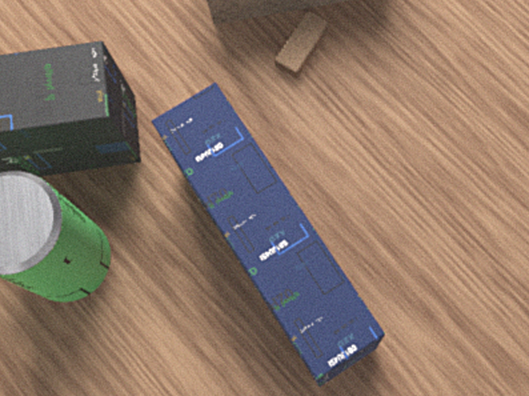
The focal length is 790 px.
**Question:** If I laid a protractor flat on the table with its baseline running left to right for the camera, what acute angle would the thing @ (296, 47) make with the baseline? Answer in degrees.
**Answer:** 58

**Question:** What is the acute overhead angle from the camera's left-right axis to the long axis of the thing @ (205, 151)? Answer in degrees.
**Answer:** 58

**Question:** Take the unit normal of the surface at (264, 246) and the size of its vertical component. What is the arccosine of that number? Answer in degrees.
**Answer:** 0

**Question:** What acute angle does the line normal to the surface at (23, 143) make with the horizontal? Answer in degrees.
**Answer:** 0

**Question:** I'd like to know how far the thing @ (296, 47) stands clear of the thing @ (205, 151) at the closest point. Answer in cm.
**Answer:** 6.8

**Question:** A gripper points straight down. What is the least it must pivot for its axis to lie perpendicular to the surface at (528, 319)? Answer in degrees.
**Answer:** 0

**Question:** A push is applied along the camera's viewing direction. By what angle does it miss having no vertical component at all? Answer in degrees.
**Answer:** 73

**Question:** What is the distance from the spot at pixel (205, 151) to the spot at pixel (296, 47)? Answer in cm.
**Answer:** 16.0

